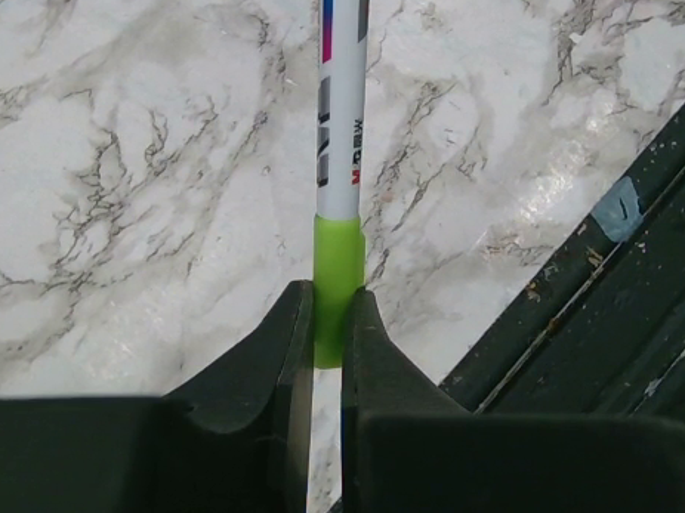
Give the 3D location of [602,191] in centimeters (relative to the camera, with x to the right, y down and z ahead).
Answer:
(14.9, -3.7, 32.6)

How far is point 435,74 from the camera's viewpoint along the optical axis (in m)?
0.321

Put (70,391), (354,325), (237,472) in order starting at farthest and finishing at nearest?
(70,391) > (354,325) > (237,472)

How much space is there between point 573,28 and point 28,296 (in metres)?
0.337

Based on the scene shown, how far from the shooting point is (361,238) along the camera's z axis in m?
0.137

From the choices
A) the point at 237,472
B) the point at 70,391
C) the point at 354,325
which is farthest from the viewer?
the point at 70,391

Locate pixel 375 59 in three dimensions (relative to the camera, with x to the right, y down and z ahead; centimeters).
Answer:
(1.8, -11.0, 32.0)

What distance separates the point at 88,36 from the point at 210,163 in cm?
9.7

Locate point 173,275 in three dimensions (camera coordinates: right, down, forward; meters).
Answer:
(-0.091, 0.010, 0.315)

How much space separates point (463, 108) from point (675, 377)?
194 millimetres

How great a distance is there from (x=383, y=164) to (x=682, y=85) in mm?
183

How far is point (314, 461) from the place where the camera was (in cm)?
4.4

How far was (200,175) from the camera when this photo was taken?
315 mm

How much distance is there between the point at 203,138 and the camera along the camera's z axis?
31.5cm

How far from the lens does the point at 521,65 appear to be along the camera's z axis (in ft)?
1.061

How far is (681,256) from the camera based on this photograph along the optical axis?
33.0 centimetres

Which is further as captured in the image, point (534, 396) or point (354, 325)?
point (534, 396)

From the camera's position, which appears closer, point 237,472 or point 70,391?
point 237,472

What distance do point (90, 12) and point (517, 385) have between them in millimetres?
314

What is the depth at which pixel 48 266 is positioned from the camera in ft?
1.022

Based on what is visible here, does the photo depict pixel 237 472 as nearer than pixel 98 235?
Yes

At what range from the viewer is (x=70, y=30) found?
31.1 centimetres

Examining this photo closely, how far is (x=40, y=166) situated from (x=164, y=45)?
0.094m
